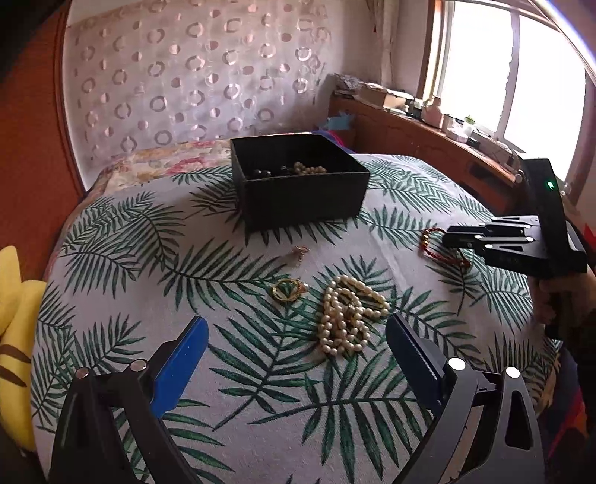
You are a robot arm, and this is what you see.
Q1. Estimate how far from the lens the black box at (298, 182) is. Answer in a sentence.
A1. The range from the camera to the black box at (298, 182) is 19.4 cm.

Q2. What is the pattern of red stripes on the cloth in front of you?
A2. It's green leaves, not red stripes.

Q3. Straight-line distance, pixel (290, 438) to the spot at (300, 252)? Answer in a sentence.
A3. The segment joining pixel (290, 438) and the spot at (300, 252) has a length of 14.6 cm.

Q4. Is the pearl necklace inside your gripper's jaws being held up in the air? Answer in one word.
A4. No

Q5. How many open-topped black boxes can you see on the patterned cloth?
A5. There is one open-topped black box on the cloth.

Q6. What is the Euclidean distance between the black box at (298, 182) and the wooden sideboard at (428, 141)? Answer in a sentence.
A6. Measured point to point, the black box at (298, 182) and the wooden sideboard at (428, 141) are 143.0 cm apart.

Q7. distance from camera to pixel (278, 57)? Answer in a sentence.
A7. The distance between the camera and pixel (278, 57) comes out to 142.6 cm.

